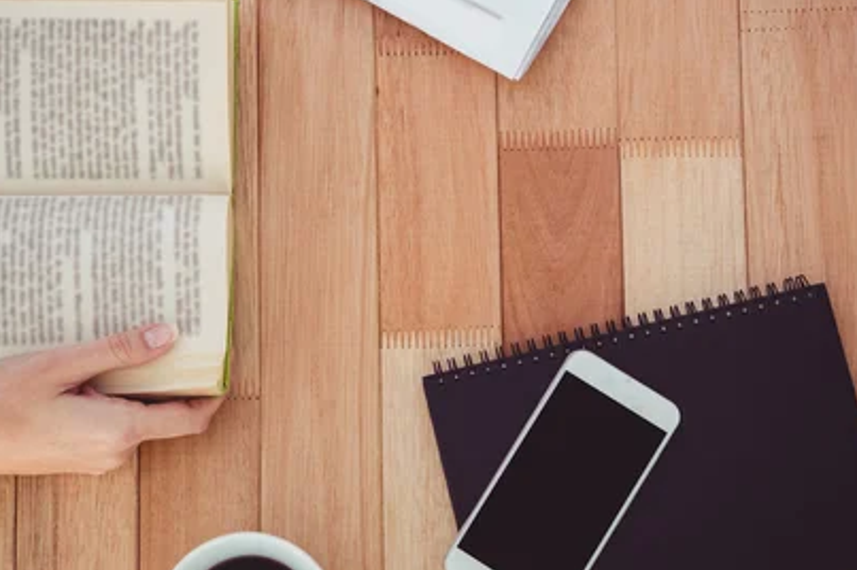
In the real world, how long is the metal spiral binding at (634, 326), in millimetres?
204 millimetres.
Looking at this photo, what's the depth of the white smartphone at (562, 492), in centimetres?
73.9 centimetres.
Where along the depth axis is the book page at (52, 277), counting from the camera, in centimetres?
73.5 centimetres.
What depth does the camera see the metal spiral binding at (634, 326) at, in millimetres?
754 millimetres.
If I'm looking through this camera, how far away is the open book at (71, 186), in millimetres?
752 millimetres.
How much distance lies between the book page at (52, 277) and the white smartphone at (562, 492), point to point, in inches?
11.3 inches.
